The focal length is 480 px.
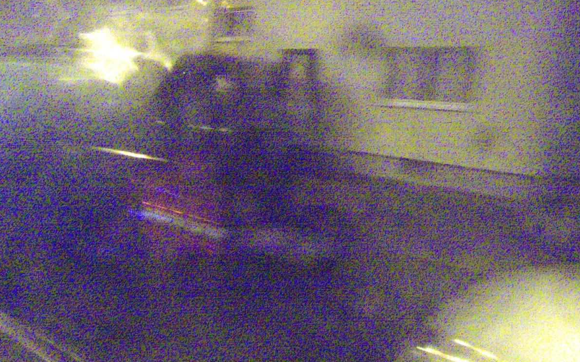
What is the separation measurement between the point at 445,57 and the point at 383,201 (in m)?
4.46

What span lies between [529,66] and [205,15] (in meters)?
10.8

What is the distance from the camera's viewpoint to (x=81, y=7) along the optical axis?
21.8 m

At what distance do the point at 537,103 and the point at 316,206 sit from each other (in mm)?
7451

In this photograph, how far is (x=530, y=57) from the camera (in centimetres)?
895

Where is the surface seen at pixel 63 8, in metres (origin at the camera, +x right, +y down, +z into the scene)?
(-10.27, -7.69, 23.34)

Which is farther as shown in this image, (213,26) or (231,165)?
(213,26)

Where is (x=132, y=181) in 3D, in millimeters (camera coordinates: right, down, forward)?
(-784, -2, 2568)

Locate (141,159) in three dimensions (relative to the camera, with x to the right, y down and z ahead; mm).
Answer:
(-698, -103, 2410)

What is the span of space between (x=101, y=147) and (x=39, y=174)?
0.46 m

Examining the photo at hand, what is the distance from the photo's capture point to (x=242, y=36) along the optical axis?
611 inches

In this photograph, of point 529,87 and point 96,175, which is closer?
point 96,175

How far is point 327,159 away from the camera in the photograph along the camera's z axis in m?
3.27

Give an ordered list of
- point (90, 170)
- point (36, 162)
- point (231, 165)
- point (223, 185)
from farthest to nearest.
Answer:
point (36, 162) → point (90, 170) → point (231, 165) → point (223, 185)

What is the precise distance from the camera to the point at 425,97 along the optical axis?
1115 centimetres

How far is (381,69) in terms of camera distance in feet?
37.5

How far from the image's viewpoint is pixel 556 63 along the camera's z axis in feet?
30.6

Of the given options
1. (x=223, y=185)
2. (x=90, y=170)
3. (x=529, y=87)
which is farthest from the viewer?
(x=529, y=87)

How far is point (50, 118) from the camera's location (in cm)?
322

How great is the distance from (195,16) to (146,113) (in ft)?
48.6

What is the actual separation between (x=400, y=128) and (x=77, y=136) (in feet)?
29.2

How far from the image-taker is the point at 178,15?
17029 mm

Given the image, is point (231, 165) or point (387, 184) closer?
point (231, 165)
